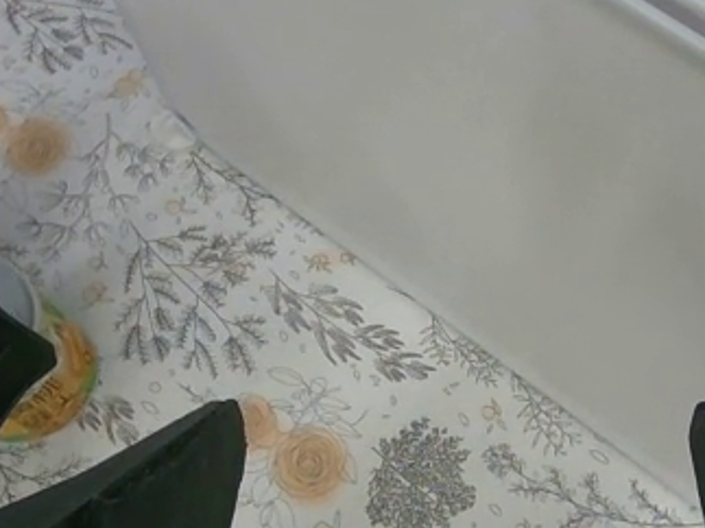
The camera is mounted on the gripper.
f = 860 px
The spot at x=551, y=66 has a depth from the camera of 23.1 centimetres.
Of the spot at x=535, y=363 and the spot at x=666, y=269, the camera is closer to the spot at x=666, y=269.
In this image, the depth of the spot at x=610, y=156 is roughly 24.2 centimetres.
